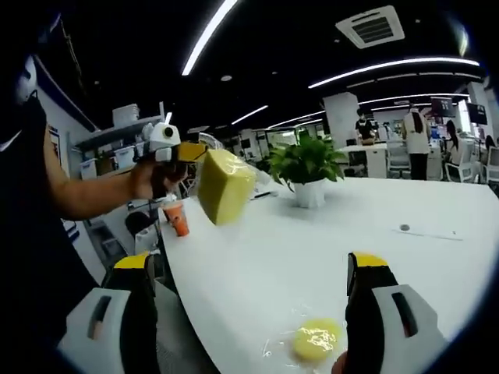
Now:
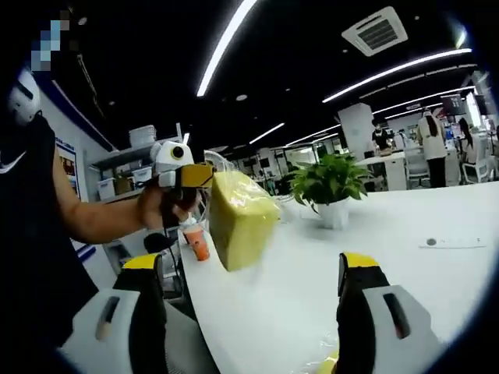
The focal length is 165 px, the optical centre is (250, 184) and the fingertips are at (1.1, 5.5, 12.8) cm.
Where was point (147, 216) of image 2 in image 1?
[139, 189]
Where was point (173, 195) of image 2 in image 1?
[167, 169]
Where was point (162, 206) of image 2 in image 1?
[153, 180]
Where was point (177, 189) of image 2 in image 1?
[171, 163]
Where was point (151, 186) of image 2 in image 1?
[144, 162]
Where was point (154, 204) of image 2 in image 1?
[146, 178]
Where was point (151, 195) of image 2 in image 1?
[143, 170]
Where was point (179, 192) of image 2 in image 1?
[173, 166]
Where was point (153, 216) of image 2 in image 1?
[145, 188]
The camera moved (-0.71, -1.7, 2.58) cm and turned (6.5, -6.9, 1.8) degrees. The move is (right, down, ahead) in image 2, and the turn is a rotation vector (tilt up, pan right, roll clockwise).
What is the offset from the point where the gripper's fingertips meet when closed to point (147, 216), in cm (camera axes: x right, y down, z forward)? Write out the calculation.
Match in image 1: (139, 189)
Lens distortion: too large to triangulate
Estimated depth ≈ 26.3 cm
Right of the camera ≈ -19.4 cm
Down from the camera ≈ 6.0 cm
Offset = (right, down, depth) − fingertips = (-19.4, 6.0, 26.3) − (1.1, 5.5, 12.8) = (-20.5, 0.5, 13.5) cm
Between the fingers? no
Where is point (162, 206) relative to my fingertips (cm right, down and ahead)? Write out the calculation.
Match in image 1: (153, 180)
Lens distortion: too large to triangulate
Estimated depth ≈ 27.2 cm
Right of the camera ≈ -16.3 cm
Down from the camera ≈ 4.2 cm
Offset = (right, down, depth) − fingertips = (-16.3, 4.2, 27.2) − (1.1, 5.5, 12.8) = (-17.4, -1.3, 14.4) cm
Between the fingers? no
